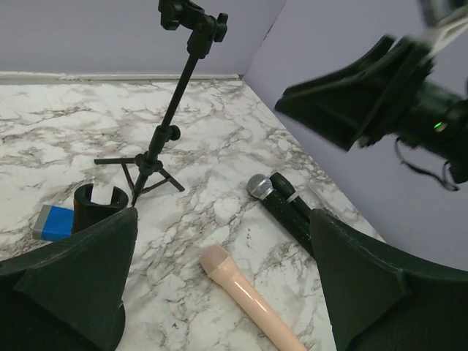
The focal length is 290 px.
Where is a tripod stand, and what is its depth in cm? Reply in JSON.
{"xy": [210, 29], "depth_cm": 27.9}
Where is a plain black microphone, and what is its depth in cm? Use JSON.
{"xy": [260, 189], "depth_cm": 58.8}
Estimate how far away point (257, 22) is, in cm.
81.7
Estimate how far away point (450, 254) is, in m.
0.69
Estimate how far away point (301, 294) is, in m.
0.52
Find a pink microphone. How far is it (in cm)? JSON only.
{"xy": [216, 261], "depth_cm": 43.0}
